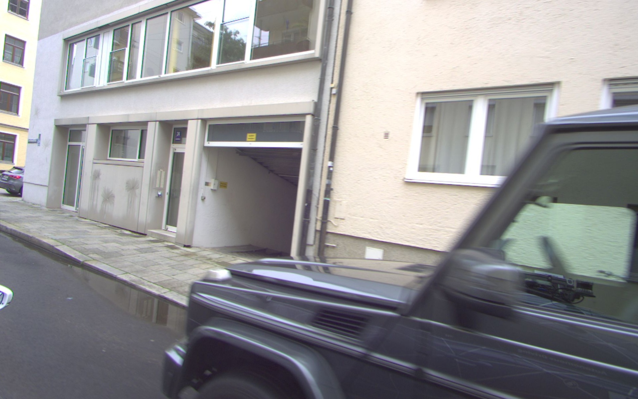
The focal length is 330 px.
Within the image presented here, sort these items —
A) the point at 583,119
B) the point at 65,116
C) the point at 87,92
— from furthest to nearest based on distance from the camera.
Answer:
the point at 65,116, the point at 87,92, the point at 583,119

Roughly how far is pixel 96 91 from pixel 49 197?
4315 mm

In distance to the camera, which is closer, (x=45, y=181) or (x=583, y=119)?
(x=583, y=119)

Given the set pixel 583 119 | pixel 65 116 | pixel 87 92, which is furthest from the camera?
pixel 65 116

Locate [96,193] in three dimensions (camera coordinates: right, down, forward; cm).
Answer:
(-671, -45, 982)

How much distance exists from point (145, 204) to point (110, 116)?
10.4 feet

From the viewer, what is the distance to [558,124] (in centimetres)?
103

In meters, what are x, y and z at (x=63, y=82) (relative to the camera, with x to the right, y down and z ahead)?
(-9.05, -4.26, 11.55)

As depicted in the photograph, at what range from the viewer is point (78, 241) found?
22.8ft

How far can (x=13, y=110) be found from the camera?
927 inches

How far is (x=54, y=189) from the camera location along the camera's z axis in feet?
38.3

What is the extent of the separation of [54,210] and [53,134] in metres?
2.69

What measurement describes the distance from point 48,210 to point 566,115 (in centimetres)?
1407

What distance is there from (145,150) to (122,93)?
74.2 inches

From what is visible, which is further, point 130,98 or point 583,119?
point 130,98

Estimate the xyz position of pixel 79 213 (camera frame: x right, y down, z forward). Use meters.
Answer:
(-7.56, 0.16, 10.28)

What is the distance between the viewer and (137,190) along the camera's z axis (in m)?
8.70

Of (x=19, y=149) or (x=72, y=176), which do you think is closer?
(x=72, y=176)

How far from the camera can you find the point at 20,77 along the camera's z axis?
23.1 meters

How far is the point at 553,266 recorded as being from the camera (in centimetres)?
148

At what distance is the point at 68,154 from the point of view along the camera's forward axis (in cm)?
1187

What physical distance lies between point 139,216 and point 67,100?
6196 mm

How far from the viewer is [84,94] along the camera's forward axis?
35.1ft
